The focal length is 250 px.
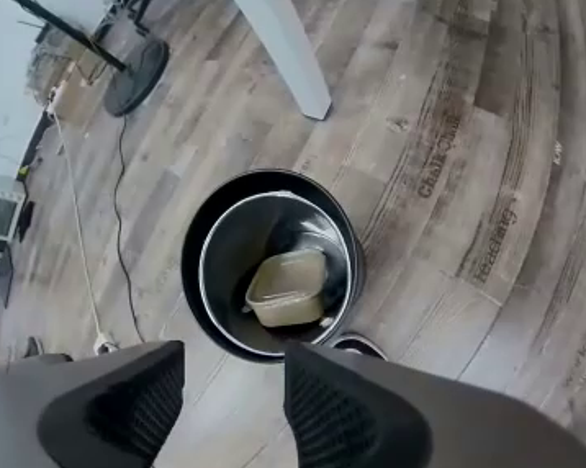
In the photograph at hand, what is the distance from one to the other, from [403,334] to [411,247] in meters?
0.17

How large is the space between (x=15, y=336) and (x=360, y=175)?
2382 mm

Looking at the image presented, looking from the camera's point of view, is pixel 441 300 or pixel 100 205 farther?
pixel 100 205

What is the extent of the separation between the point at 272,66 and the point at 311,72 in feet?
1.02

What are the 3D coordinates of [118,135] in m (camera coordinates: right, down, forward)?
(-0.761, -0.451, 0.897)

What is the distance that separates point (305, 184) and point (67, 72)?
6.929 feet

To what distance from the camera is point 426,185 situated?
51.9cm

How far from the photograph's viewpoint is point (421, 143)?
1.748 ft

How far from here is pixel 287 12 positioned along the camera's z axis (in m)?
0.32

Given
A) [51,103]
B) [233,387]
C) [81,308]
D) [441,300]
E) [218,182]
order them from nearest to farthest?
[441,300], [233,387], [218,182], [81,308], [51,103]

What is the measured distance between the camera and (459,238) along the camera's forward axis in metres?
0.49

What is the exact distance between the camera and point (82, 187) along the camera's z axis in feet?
3.09

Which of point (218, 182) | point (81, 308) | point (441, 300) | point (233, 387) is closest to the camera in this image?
point (441, 300)

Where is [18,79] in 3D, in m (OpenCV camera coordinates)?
(-2.021, -1.223, 0.998)

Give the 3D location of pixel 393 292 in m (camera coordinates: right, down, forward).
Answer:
(0.203, 0.115, 0.508)

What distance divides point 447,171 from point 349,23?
20.67 inches

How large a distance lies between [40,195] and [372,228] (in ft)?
6.57

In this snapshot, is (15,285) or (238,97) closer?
(238,97)

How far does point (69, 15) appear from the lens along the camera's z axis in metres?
1.07

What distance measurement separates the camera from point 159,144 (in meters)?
0.78

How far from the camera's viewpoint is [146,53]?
0.92m

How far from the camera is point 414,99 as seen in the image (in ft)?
1.81

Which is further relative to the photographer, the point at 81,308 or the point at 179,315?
the point at 81,308
